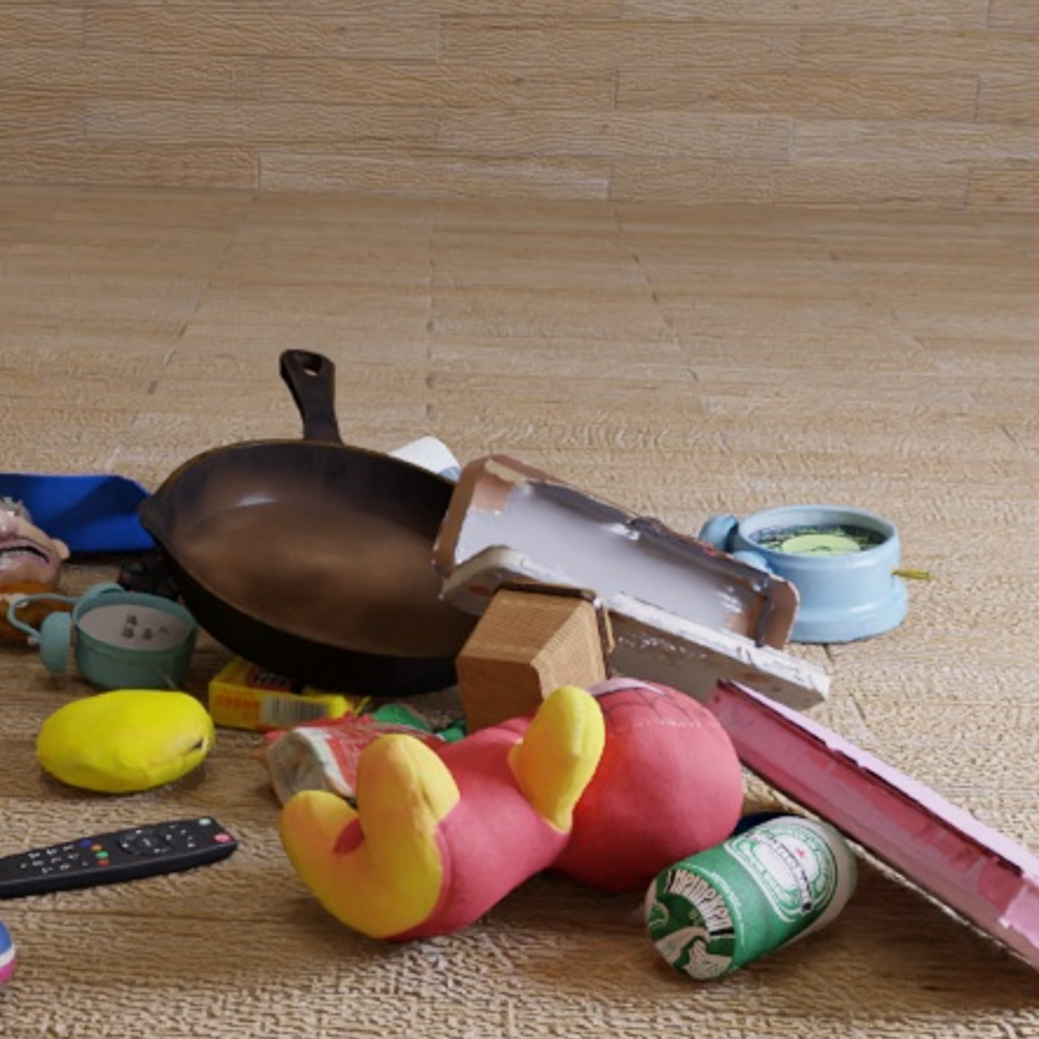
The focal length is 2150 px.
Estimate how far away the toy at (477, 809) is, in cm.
98.1
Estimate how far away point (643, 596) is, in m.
1.136
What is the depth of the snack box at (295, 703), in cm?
124.8
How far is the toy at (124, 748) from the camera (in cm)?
112.8
